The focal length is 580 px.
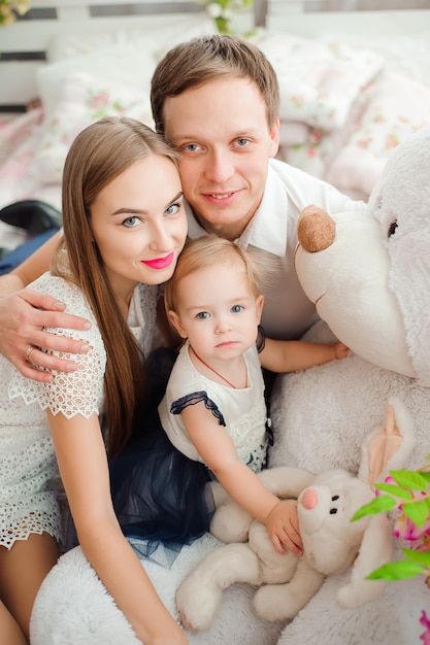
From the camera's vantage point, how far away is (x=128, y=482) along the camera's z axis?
3.36 feet

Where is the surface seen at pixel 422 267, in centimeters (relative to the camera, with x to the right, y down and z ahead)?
(29, -8, 81)

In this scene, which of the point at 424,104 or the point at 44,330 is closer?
the point at 44,330

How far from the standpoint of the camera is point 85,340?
0.96 metres

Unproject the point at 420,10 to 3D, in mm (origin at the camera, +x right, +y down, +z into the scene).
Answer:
(771, -1172, 2180)

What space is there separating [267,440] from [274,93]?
0.67 m

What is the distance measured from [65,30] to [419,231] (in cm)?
226

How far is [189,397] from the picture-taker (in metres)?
0.95

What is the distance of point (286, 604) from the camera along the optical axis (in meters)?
0.85

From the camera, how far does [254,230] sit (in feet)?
3.82

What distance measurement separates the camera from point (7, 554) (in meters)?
1.03

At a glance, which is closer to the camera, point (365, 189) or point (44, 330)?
point (44, 330)

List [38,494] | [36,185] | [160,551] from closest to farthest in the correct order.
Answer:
[160,551], [38,494], [36,185]

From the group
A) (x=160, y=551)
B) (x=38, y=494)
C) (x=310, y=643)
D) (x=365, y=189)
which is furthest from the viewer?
(x=365, y=189)

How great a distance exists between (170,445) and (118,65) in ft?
5.93

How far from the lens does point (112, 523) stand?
0.89m

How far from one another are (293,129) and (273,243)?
921mm

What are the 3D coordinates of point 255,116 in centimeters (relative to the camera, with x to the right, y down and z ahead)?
(7, -37, 105)

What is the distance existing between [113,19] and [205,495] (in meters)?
2.19

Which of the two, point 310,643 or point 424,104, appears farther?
point 424,104

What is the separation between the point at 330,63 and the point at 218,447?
1.61 metres

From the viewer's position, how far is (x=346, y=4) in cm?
223

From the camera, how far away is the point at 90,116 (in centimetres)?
210
